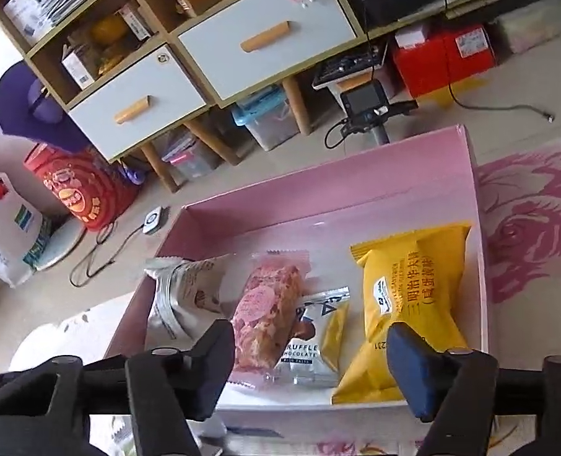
<question>What's the camera depth reading for the spot at (490, 316) in m? Answer in a sentence.</question>
<answer>The spot at (490, 316) sits 0.190 m from the camera.</answer>
<question>What depth does the camera see the spot at (207, 305) at in m? Answer in a sentence.</question>
<answer>In camera coordinates, the spot at (207, 305) has a depth of 0.317 m.</answer>
<question>Distance from camera: which is greater, the spot at (374, 197) or the spot at (62, 189)? Answer in a sentence.</question>
<answer>When the spot at (374, 197) and the spot at (62, 189) are compared by camera distance, the farther is the spot at (62, 189).</answer>
<question>Measure how much further back the spot at (137, 269) is relative to the spot at (407, 339). Use m. Answer in a sentence.</question>
<answer>The distance from the camera to the spot at (137, 269) exceeds that to the spot at (407, 339) by 1.054 m.</answer>
<question>From the camera's point of view, is the spot at (19, 295) more than 0.83 m away?</question>
<answer>Yes</answer>
<question>Say how far the spot at (407, 339) is from the spot at (19, 295). Use m. Answer in a sentence.</question>
<answer>The distance of the spot at (407, 339) from the spot at (19, 295) is about 1.780 m.</answer>
